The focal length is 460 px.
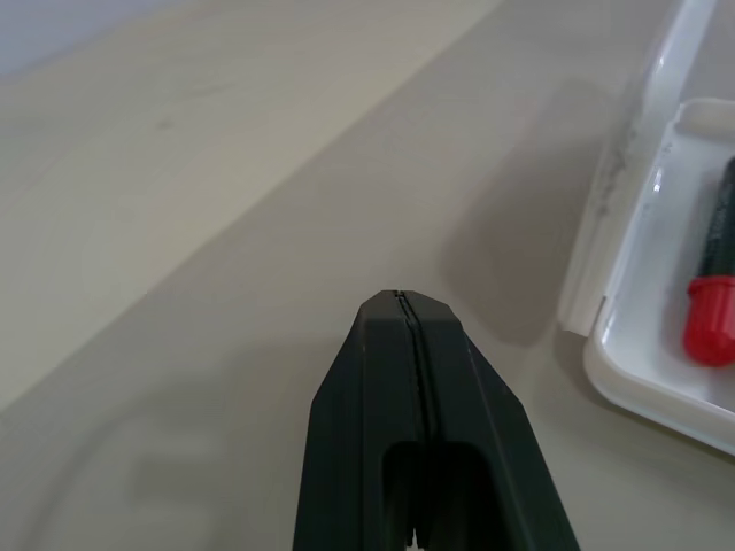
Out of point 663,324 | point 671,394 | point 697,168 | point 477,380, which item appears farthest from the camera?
point 697,168

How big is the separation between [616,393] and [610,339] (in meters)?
0.02

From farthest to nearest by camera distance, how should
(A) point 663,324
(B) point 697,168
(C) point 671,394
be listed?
(B) point 697,168
(A) point 663,324
(C) point 671,394

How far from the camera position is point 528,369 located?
146mm

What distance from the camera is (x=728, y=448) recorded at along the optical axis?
12.0cm

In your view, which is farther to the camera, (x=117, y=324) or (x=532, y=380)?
(x=117, y=324)

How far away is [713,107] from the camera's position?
0.658 feet

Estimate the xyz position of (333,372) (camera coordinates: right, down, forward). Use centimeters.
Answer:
(-0.5, 1.4, 7.0)

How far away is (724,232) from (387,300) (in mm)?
147

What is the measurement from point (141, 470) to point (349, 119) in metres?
0.20

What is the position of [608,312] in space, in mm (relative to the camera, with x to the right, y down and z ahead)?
(75, 10, 139)

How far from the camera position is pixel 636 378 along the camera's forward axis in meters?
0.13

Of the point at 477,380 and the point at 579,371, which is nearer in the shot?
the point at 477,380

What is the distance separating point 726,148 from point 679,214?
0.05 metres

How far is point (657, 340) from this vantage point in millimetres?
150

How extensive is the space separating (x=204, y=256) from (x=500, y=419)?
0.556 feet

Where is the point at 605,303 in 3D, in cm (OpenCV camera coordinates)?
(7.5, 0.7, 13.8)

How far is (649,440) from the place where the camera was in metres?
0.13

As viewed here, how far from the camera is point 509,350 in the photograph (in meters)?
0.15

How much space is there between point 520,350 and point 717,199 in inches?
4.41

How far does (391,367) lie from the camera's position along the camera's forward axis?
0.07 m

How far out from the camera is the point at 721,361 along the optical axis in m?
0.14

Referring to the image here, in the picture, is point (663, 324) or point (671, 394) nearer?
point (671, 394)
